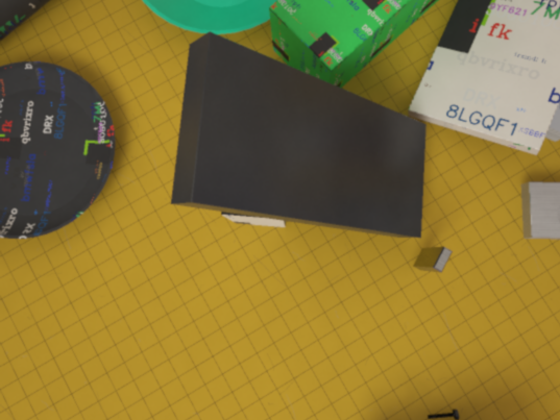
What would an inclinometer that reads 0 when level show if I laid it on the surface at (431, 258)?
90°

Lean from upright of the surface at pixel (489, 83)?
72°

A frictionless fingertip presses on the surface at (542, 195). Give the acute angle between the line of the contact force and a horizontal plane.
90°

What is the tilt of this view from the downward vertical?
6°

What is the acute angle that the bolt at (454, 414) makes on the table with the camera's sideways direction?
5°

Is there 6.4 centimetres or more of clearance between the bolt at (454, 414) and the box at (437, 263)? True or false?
True

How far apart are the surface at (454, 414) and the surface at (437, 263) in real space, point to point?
12.0 centimetres

